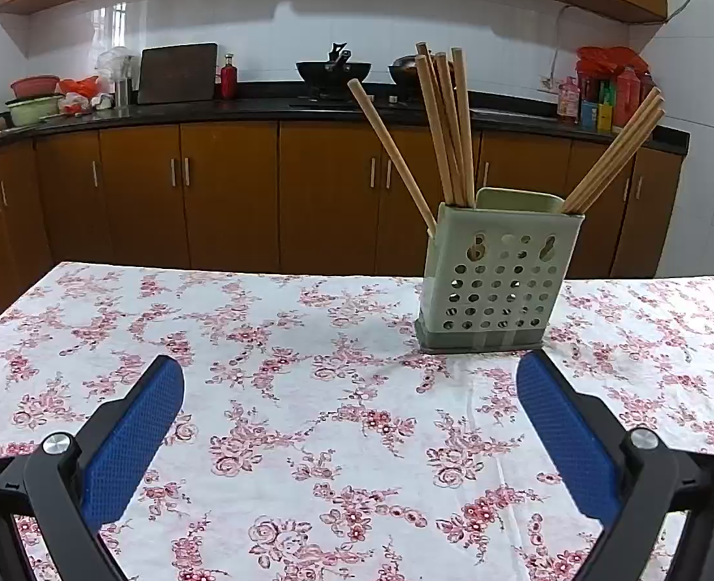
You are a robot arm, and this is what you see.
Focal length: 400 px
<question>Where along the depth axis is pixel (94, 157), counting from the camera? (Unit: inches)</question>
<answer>It's roughly 52.4 in from the lens.</answer>
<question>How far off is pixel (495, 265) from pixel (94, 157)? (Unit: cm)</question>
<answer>About 164.0 cm.</answer>
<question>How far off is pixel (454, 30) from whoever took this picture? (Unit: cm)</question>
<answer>It's 168.1 cm away.</answer>
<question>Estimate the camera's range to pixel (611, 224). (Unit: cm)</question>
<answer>About 160.9 cm.</answer>
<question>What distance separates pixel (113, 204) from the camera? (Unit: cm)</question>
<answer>About 143.7 cm.</answer>
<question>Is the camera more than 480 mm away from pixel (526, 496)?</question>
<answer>No</answer>
